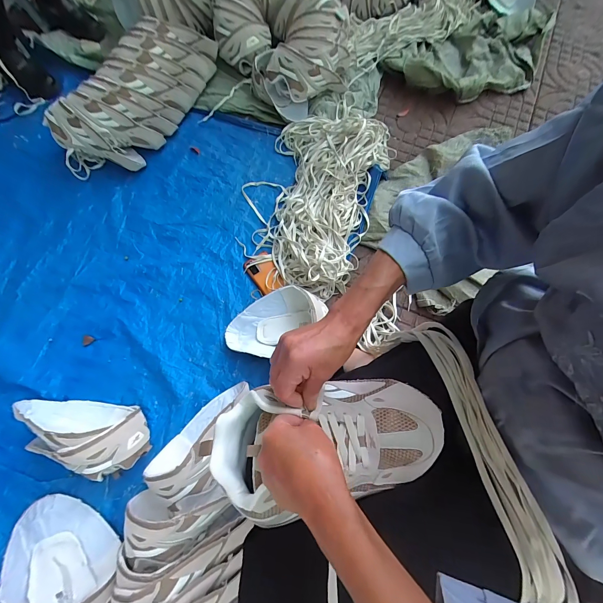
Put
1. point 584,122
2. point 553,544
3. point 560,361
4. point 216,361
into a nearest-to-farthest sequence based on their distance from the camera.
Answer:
point 584,122, point 560,361, point 553,544, point 216,361

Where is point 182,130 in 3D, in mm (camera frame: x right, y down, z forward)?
(-381, -550, 954)

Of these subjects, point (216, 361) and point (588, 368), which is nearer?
point (588, 368)

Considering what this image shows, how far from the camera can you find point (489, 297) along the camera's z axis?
37.3 cm

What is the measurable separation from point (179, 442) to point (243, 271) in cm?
43.2

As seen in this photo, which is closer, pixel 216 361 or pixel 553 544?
pixel 553 544

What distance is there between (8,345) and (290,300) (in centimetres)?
69.9

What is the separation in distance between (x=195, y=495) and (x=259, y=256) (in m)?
0.55

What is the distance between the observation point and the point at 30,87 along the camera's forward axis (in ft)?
3.18

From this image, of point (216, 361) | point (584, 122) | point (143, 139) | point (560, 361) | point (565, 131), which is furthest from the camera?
point (143, 139)

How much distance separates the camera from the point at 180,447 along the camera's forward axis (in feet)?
2.13

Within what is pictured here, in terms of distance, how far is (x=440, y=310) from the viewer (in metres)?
0.75

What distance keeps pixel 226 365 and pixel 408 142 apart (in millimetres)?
891

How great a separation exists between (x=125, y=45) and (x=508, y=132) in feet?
3.83

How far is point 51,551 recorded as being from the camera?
558mm

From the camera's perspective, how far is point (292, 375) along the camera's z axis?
0.28 meters

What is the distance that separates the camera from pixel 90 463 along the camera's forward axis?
53.7 centimetres

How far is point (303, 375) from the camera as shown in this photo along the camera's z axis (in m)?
0.28

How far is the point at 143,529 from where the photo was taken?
19.31 inches

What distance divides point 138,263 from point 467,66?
1.24 meters

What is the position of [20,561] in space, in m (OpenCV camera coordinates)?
(-0.486, 0.450, 0.517)

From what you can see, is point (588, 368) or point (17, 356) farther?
point (17, 356)

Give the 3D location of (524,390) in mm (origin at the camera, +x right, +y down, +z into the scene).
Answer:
(225, 90, 297)
